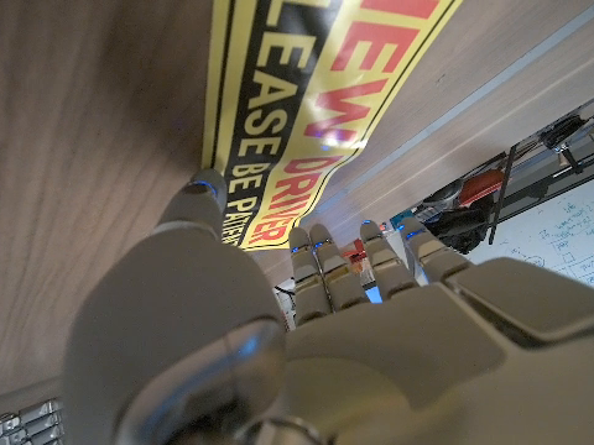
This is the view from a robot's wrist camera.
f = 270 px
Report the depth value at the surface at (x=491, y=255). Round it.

162 cm

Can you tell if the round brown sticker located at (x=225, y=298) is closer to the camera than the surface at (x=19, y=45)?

round brown sticker not found

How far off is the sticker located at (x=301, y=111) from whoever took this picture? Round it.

13 cm

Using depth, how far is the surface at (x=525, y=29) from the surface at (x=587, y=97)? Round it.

30 cm

